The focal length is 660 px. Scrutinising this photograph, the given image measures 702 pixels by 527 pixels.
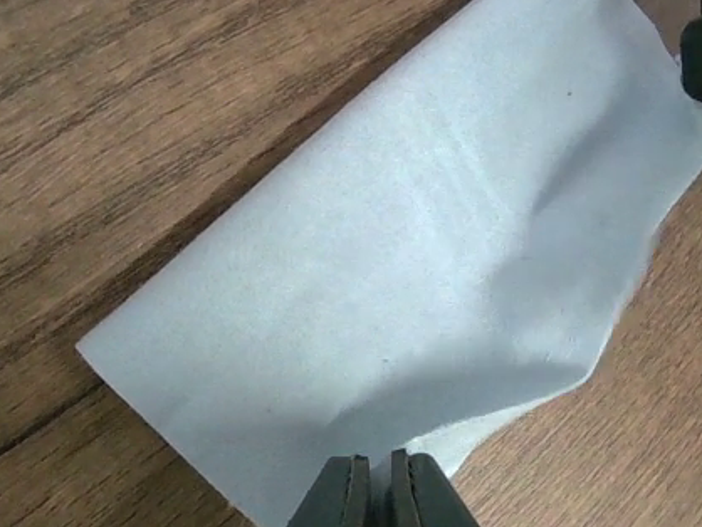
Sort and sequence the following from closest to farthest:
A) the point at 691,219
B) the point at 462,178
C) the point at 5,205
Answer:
1. the point at 5,205
2. the point at 462,178
3. the point at 691,219

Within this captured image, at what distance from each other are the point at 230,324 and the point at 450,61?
66 millimetres

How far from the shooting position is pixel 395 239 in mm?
123

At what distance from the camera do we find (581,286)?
13.7 centimetres

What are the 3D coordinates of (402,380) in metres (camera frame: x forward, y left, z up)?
(0.122, -0.010, -0.022)

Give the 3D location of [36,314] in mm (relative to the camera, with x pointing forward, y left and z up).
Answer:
(105, 49, -8)

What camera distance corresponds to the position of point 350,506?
0.076 meters

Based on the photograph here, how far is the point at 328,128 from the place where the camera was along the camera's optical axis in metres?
0.120

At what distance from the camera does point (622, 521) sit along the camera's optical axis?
0.142 m

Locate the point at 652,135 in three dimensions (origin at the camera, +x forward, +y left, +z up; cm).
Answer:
(14.6, -6.8, 2.9)

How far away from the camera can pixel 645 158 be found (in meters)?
0.145

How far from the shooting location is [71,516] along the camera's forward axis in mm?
105

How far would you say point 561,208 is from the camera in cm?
13.6

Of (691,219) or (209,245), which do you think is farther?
(691,219)

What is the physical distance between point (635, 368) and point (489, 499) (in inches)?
1.78

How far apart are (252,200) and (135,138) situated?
2.2cm

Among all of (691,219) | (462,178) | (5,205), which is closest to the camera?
(5,205)

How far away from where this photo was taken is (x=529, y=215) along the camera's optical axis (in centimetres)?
13.4

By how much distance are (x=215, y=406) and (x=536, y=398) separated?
64 mm

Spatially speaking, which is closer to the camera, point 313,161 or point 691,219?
point 313,161

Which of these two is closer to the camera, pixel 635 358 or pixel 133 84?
pixel 133 84

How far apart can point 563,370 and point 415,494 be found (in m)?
0.069

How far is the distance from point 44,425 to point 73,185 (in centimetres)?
3.8
